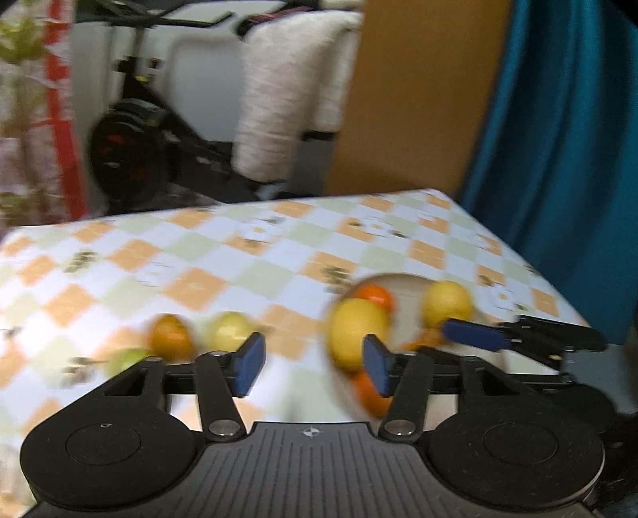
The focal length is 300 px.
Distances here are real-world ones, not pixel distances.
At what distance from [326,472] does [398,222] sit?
1.543 ft

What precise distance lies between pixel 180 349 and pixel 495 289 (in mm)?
408

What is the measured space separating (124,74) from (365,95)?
36.82 inches

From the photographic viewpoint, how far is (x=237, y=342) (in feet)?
0.735

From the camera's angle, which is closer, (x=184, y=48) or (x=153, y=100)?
(x=153, y=100)

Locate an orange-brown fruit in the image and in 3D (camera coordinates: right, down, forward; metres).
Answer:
[172,337], at (-0.114, 0.054, 0.218)

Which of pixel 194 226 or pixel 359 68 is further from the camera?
pixel 359 68

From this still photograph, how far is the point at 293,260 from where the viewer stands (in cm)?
36.8

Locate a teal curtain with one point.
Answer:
[566, 140]

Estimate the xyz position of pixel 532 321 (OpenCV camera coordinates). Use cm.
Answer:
(17.5, 4.1, 19.0)

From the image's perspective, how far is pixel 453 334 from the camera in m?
0.219

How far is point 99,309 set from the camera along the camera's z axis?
10.22 inches

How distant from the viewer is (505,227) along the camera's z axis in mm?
598

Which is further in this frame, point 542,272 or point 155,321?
point 542,272

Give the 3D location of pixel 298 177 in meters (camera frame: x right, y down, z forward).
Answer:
(-0.059, -0.372, 1.159)

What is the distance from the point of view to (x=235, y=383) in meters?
0.099

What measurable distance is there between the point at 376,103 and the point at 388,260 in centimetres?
37.6

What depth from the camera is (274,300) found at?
0.313 m

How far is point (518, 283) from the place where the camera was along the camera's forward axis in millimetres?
399
